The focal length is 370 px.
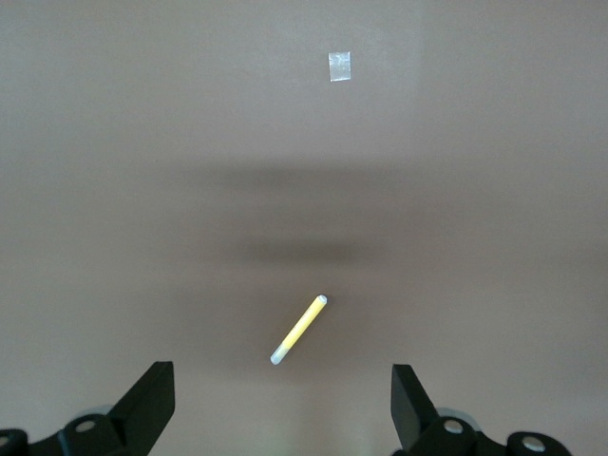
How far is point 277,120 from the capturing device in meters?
0.44

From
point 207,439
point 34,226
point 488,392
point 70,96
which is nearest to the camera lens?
point 70,96

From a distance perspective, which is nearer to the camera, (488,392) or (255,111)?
(255,111)

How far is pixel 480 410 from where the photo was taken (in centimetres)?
57.8

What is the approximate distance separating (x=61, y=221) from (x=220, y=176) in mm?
233

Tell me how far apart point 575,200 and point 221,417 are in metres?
0.61

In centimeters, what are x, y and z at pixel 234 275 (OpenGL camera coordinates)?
(-10.1, -6.0, -51.3)

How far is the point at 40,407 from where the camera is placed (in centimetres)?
60.8

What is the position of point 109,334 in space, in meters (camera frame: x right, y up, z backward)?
(-0.299, -0.156, -0.554)

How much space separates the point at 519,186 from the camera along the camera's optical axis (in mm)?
459

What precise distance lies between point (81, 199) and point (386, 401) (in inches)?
21.03

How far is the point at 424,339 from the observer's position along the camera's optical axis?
537mm

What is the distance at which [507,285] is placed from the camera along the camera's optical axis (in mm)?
504

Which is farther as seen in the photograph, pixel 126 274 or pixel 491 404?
pixel 491 404

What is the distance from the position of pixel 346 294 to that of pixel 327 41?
321 mm

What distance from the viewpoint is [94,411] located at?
1.987 feet

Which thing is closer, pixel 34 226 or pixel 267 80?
pixel 267 80

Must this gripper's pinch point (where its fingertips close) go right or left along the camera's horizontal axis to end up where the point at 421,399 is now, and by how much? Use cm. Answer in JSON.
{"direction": "right", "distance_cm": 4.8}

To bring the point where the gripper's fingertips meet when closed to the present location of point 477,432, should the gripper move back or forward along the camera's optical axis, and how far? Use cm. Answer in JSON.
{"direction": "back", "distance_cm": 6.2}

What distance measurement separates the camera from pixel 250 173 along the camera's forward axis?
0.47 meters

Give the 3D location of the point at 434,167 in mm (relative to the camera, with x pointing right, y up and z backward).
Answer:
(158, 80, -455)

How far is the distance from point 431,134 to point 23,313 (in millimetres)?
632

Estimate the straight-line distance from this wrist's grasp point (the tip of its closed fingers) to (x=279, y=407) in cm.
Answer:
48.0

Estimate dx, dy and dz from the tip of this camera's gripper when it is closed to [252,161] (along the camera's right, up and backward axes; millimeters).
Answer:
(-58, 150, -296)

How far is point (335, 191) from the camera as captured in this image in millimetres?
469

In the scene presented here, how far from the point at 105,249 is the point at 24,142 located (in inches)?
6.51

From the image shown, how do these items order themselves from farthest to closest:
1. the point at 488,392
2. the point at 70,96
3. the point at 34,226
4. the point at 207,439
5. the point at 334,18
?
the point at 207,439
the point at 488,392
the point at 34,226
the point at 70,96
the point at 334,18
